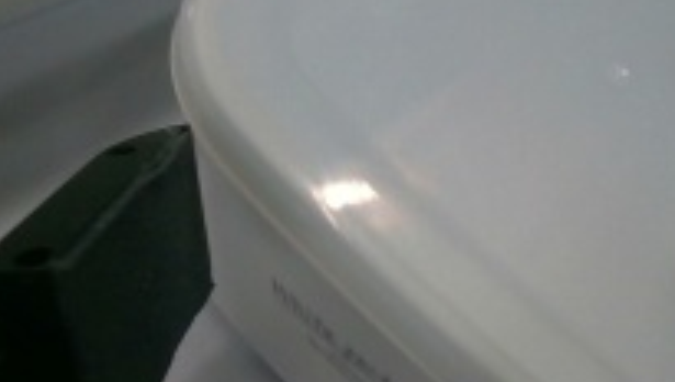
**Question:** Does point (258, 103) lie beyond 0.2 metres of the camera?
**Answer:** no

**Question:** Distance of point (143, 347) relative to point (258, 103), in m?
**Answer:** 0.03 metres

**Question:** Work out how far point (294, 4) is from point (67, 70). Use m.
**Answer:** 0.08 metres

**Question:** Which sits further from the lens, point (67, 70) or point (321, 265)?
**Answer:** point (67, 70)

**Question:** Give me the direct distance from point (321, 265) to point (228, 57). Use m.
**Answer:** 0.03 metres

**Question:** What distance is point (291, 265) from the camera at, in m?
**Answer:** 0.10 metres

